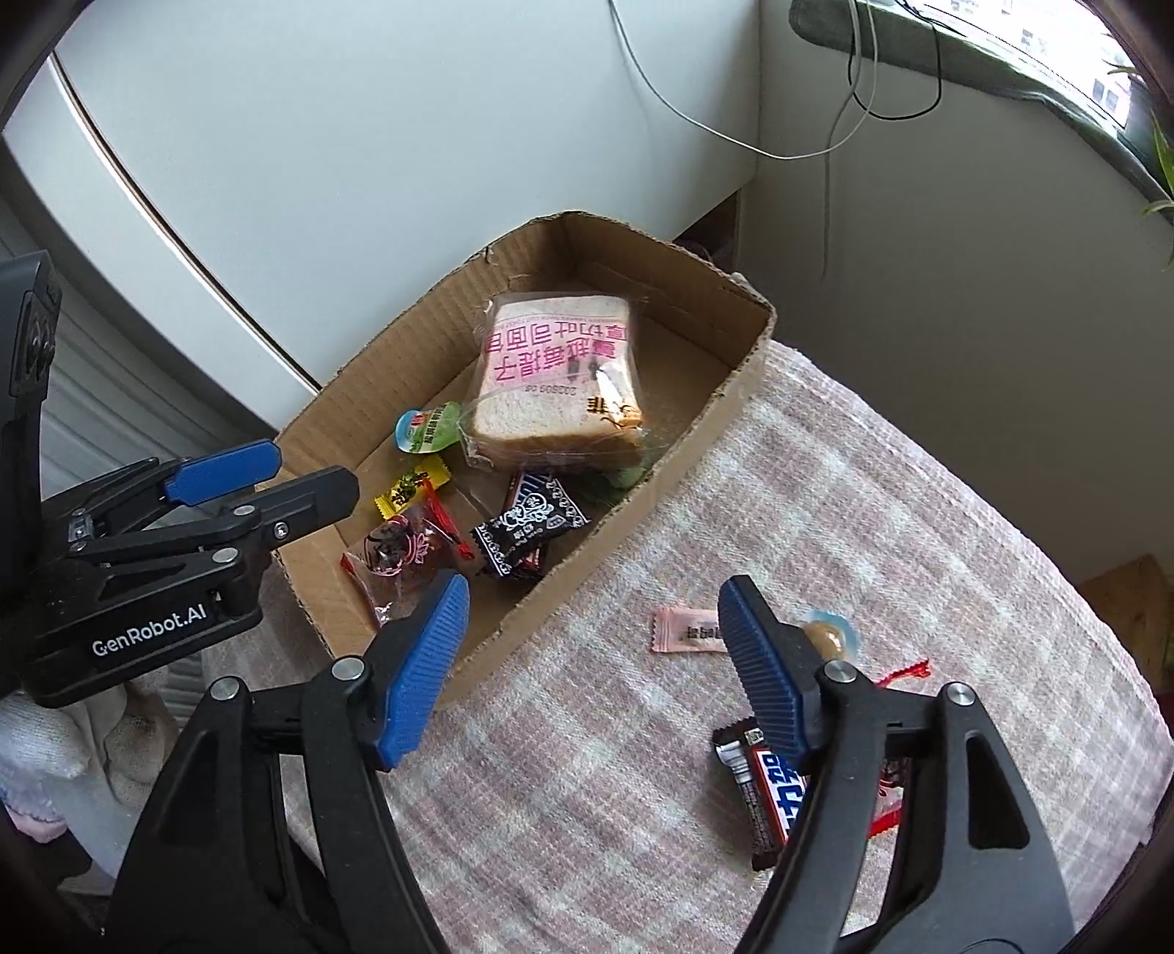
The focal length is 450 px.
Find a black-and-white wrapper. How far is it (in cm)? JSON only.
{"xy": [529, 525], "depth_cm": 19.9}
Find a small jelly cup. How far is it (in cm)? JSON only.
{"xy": [829, 635], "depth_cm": 17.5}
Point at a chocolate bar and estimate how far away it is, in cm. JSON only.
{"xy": [771, 792], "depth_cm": 14.6}
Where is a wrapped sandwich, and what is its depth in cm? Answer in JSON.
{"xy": [557, 374], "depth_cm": 21.1}
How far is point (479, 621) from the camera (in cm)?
21.4
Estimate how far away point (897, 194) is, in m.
0.387
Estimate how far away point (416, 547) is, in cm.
20.3
